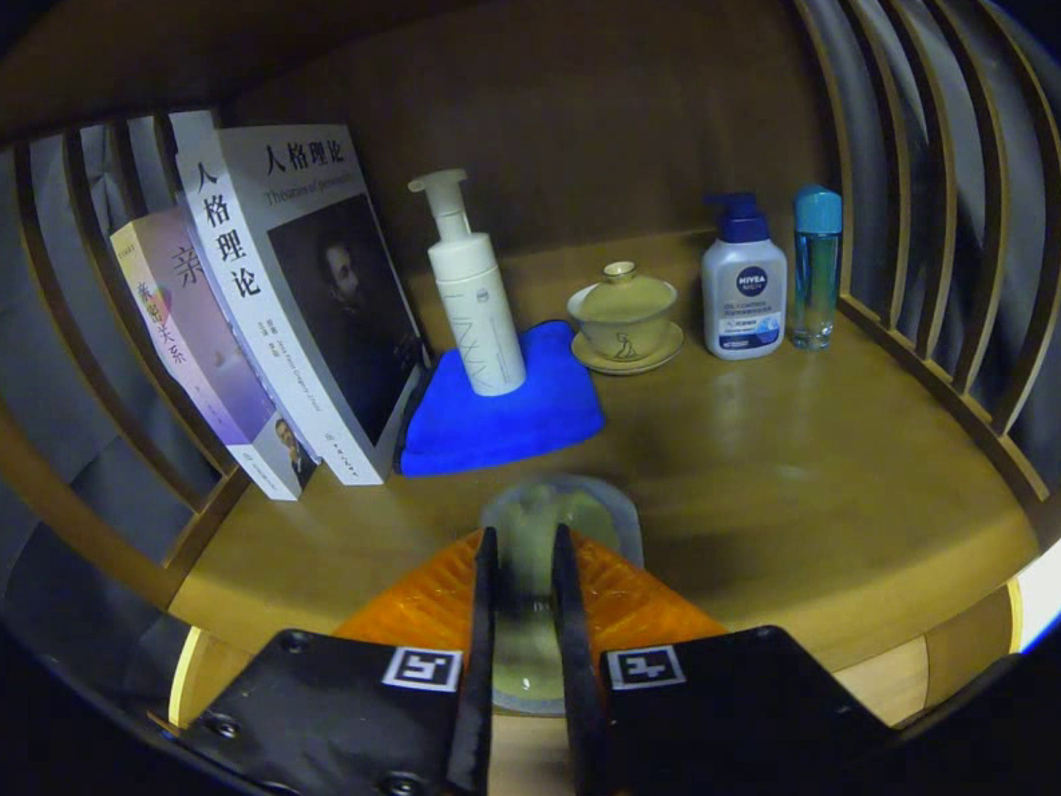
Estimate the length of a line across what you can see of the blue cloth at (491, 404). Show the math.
Physical span: about 13.1 cm
Endpoints: (405, 432), (589, 374)
Span in pixels = sqrt((589 - 405)^2 + (432 - 374)^2) = 193 px
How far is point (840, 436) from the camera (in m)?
0.215
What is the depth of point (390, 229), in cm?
35.2
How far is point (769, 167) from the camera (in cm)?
29.5
